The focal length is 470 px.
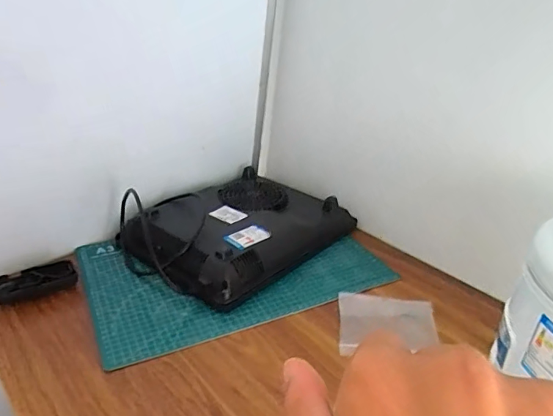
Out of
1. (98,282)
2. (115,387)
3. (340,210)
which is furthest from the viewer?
(340,210)

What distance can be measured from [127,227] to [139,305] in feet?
0.570

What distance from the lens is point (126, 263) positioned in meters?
0.745

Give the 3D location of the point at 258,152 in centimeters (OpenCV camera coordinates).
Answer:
(-3.8, -11.8, 99.5)

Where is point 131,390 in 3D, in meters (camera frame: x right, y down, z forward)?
(-0.163, 0.205, 0.524)

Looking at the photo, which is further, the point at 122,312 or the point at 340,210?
the point at 340,210

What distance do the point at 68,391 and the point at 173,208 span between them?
35.1 centimetres

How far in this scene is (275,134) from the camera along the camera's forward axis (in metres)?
0.980

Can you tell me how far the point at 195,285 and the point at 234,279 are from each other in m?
0.056

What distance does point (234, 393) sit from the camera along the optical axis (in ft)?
1.709

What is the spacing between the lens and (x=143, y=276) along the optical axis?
2.339 feet

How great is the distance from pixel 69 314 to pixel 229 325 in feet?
0.718

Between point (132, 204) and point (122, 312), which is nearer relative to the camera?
point (122, 312)

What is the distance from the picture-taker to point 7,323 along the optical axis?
618mm

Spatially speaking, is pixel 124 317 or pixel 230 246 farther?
pixel 230 246

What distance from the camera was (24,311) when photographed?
63.4 cm

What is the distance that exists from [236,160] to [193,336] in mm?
475

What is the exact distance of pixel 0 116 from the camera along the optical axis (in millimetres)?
1232

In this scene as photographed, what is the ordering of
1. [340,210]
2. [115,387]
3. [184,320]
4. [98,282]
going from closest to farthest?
[115,387], [184,320], [98,282], [340,210]

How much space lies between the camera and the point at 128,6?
55.5 centimetres

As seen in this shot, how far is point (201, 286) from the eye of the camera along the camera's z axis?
0.665 metres

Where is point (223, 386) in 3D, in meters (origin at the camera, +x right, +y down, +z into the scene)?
(-0.060, 0.202, 0.529)

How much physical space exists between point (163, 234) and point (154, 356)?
21.7cm
